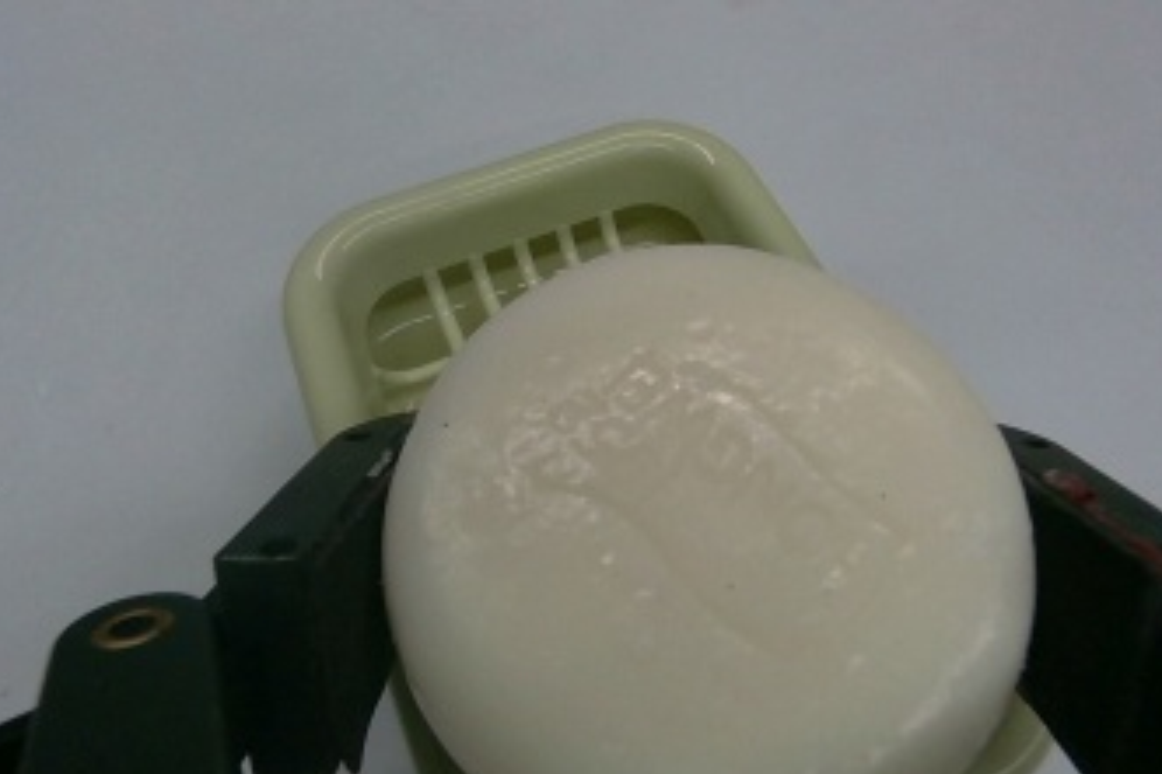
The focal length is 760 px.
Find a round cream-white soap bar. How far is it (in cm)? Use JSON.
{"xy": [708, 530], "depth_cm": 6.9}
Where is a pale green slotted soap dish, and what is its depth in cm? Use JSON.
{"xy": [432, 253], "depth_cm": 13.5}
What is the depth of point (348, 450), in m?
0.085
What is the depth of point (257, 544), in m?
0.067
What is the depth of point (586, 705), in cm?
6.5
